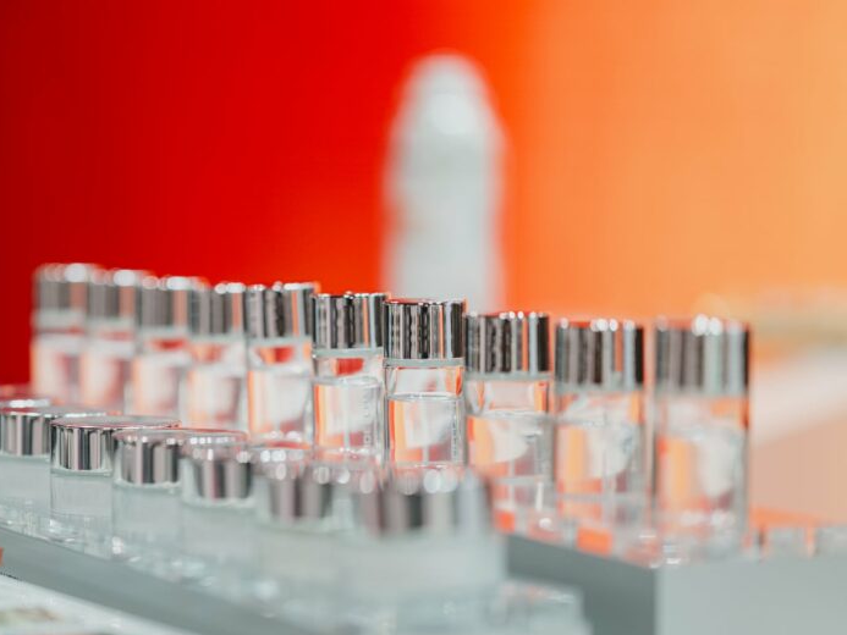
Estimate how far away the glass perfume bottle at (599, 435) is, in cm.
95.6
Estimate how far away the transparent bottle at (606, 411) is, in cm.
95.6
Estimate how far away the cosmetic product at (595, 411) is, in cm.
95.6
